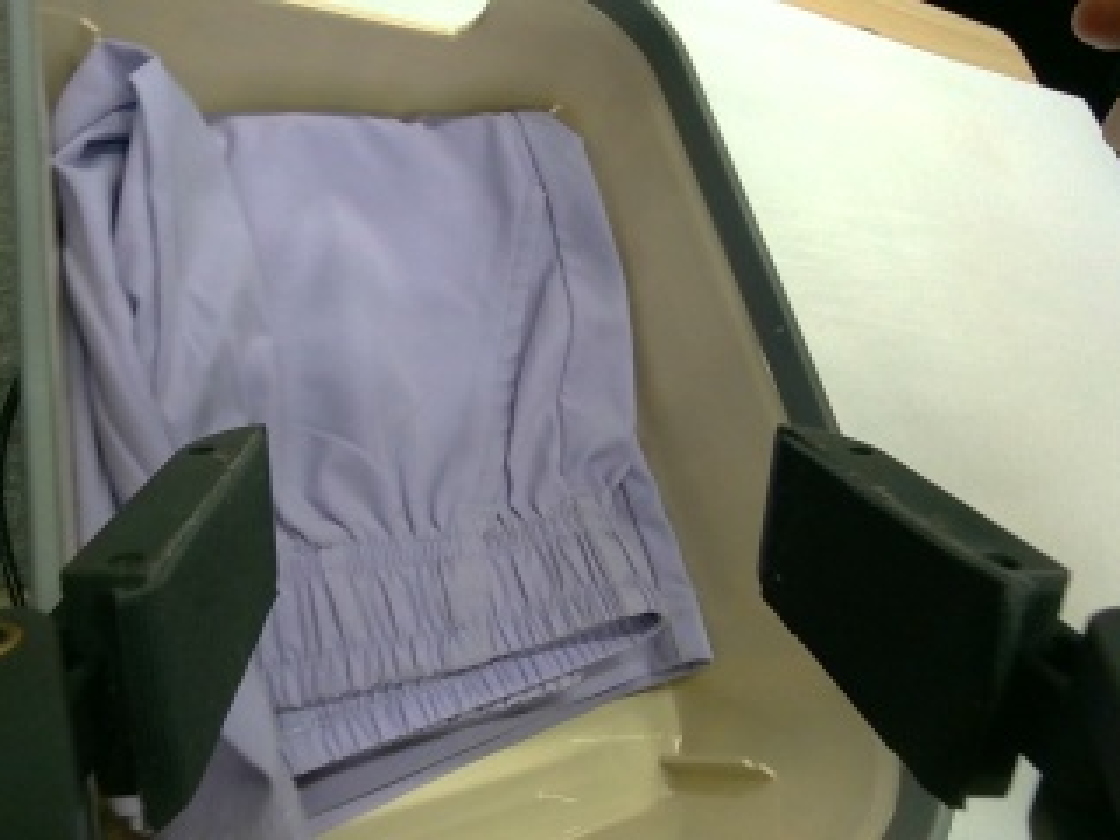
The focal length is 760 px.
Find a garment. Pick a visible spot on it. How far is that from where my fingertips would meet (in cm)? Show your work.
Where the fingertips would meet: at (523, 470), depth ≈ 11.4 cm
Garment: at (418, 316), depth ≈ 25.5 cm
Ahead = object depth − fingertip depth = 25.5 − 11.4 = 14.1 cm
Right of the fingertips ≈ -2.3 cm
Down from the fingertips ≈ -4.2 cm
Distance = √(ahead² + right² + down²) = √(14.1² + (-2.3)² + (-4.2)²) = 14.9 cm
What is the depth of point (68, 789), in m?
0.048
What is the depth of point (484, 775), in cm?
21.8
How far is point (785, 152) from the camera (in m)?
0.426
